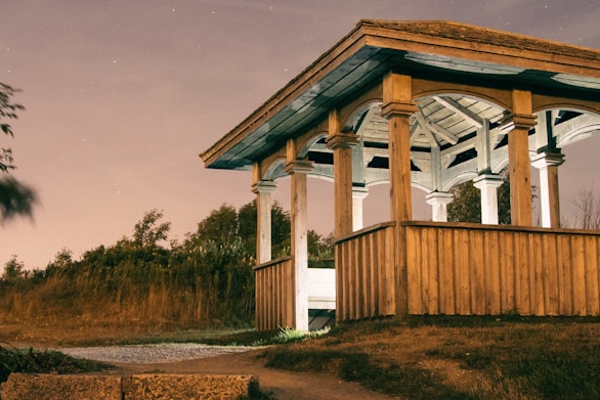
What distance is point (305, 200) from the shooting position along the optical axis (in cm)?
1330

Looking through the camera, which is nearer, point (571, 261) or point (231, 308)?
point (571, 261)

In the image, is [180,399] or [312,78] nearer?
[180,399]

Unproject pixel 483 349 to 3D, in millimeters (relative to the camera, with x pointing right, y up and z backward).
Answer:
(1793, -1458, -7814)

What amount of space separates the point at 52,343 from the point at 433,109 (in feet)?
25.1

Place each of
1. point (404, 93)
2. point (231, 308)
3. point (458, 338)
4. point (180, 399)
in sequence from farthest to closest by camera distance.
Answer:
point (231, 308) → point (404, 93) → point (458, 338) → point (180, 399)

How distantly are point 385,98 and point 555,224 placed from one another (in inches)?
150

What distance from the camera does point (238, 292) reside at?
1942cm

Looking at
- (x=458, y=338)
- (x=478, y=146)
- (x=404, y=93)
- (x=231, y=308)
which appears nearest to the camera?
(x=458, y=338)

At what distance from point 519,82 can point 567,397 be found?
5.70 meters

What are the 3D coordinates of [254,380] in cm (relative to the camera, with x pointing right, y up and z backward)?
(-36, -141, -627)

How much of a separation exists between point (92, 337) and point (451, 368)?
918 centimetres

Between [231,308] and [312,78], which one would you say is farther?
[231,308]

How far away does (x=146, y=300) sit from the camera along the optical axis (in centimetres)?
1835

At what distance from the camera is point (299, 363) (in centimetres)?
838

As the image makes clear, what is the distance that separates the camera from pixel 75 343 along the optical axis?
13.5 m

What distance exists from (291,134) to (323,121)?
3.91 feet

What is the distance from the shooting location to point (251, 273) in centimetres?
1984

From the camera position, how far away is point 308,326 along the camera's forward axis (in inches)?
553

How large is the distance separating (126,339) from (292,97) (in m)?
5.50

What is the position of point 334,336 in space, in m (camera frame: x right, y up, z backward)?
(0.44, -1.73, -10.18)

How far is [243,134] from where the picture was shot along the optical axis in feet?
44.6

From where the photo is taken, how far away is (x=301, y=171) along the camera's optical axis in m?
13.3
